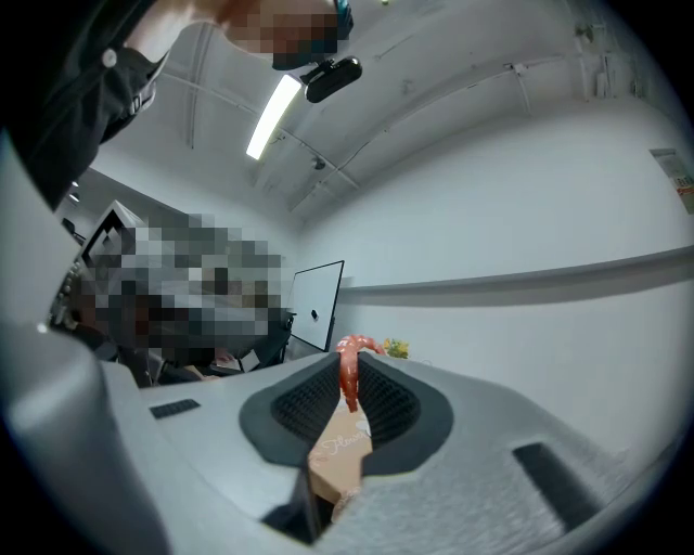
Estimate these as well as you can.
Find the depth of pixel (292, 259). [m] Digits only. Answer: 2.78
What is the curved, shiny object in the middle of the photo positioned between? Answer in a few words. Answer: The two gripper jaws
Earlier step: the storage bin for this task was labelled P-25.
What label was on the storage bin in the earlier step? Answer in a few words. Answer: P-25
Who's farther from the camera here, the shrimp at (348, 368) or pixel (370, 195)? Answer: pixel (370, 195)
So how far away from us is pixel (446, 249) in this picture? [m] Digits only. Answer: 0.95
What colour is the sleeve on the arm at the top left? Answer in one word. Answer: Black
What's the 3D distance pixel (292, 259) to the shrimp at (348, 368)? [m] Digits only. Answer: 2.88
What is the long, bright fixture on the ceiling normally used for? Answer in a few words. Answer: Lighting the room
